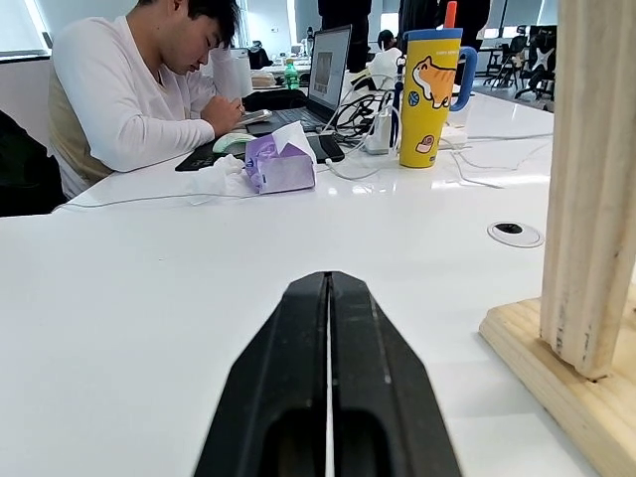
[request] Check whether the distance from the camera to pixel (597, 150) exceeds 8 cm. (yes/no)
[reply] Yes
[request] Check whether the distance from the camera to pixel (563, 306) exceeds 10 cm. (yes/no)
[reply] Yes
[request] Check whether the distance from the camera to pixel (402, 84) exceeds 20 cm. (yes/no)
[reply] Yes
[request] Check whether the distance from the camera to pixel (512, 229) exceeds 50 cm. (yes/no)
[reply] No
